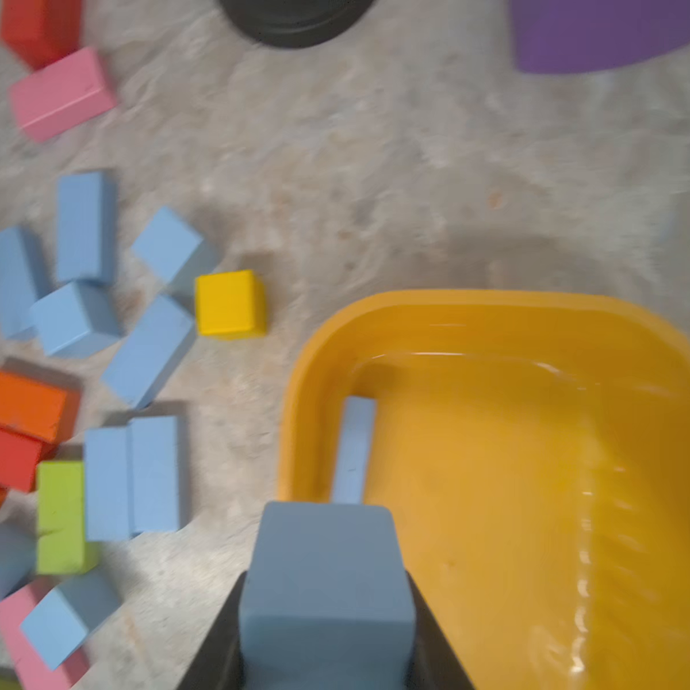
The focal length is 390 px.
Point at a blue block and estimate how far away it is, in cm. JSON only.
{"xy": [327, 562], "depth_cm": 7.4}
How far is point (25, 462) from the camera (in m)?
0.23
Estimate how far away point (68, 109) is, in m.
0.25
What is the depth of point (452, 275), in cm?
21.8
